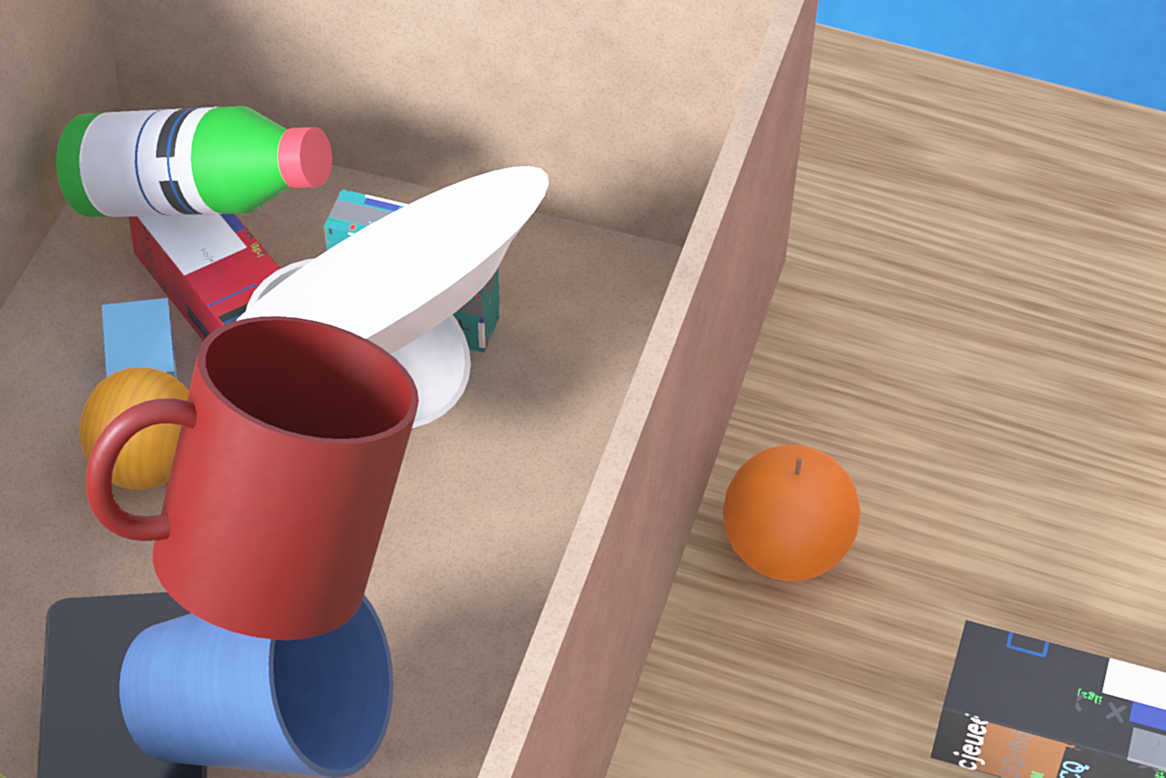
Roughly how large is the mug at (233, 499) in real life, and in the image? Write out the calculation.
Actual size ≈ 12.6 cm
Edges: (200, 617), (287, 316)
Apparent size = √((287 - 200)² + (617 - 316)²) = 313 px
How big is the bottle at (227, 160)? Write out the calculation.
Actual size ≈ 14.8 cm
Edges: (56, 167), (330, 156)
Apparent size = √((330 - 56)² + (167 - 156)²) = 274 px
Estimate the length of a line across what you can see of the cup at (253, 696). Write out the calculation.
Actual size ≈ 11.5 cm
Edges: (122, 710), (393, 682)
Apparent size = √((393 - 122)² + (710 - 682)²) = 272 px
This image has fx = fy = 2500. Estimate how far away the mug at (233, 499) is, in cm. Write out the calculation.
Distance from the camera = focal length · actual size / apparent size = 2500 · 12.6 / 313 = 100.6 cm
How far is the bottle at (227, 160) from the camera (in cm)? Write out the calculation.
Distance from the camera = focal length · actual size / apparent size = 2500 · 14.8 / 274 = 135.0 cm
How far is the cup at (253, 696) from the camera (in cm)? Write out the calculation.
Distance from the camera = focal length · actual size / apparent size = 2500 · 11.5 / 272 = 105.7 cm
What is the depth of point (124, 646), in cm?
113.5
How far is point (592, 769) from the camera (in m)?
1.102
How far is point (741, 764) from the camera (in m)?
1.159
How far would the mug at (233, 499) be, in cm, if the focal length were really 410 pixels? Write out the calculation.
Distance from the camera = focal length · actual size / apparent size = 410 · 12.6 / 313 = 16.5 cm
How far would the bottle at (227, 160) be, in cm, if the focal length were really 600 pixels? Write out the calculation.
Distance from the camera = focal length · actual size / apparent size = 600 · 14.8 / 274 = 32.4 cm
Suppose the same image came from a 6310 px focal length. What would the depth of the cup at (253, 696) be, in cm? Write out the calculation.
Distance from the camera = focal length · actual size / apparent size = 6310 · 11.5 / 272 = 266.8 cm
